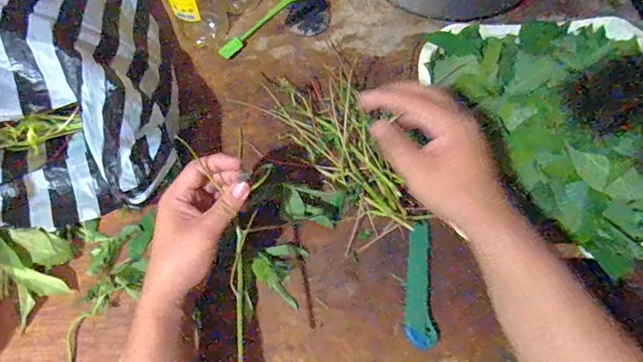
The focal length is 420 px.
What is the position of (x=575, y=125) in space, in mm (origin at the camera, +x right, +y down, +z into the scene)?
(254, -58, 459)

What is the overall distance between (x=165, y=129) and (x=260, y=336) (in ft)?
0.867

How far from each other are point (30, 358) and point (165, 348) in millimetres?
230

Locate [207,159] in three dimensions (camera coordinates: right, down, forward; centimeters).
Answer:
(-11.2, -2.2, 40.0)

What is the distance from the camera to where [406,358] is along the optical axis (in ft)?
1.661

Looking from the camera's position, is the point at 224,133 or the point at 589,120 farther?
the point at 224,133

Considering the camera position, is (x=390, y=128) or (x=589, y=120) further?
(x=589, y=120)

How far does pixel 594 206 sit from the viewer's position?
46.8 cm

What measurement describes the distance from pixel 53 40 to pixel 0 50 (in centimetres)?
5.8

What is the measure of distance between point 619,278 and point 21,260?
0.635 meters

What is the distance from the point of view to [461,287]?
0.523 m

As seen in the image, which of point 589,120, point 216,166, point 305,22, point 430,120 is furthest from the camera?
point 305,22

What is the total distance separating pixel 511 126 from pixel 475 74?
0.084 metres

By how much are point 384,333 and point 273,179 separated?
0.223m

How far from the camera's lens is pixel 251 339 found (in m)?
0.494

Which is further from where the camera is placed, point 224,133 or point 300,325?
point 224,133

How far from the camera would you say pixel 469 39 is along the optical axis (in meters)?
0.541

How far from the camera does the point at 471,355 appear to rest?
0.505 metres

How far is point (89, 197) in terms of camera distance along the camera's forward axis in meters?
0.465

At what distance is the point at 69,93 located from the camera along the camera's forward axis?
1.370 feet

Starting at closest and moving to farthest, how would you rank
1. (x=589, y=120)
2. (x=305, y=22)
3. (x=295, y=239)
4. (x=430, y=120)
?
(x=430, y=120), (x=589, y=120), (x=295, y=239), (x=305, y=22)

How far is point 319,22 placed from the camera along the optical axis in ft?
2.090

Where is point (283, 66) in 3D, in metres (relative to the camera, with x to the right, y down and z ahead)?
(-0.058, -0.173, 0.619)
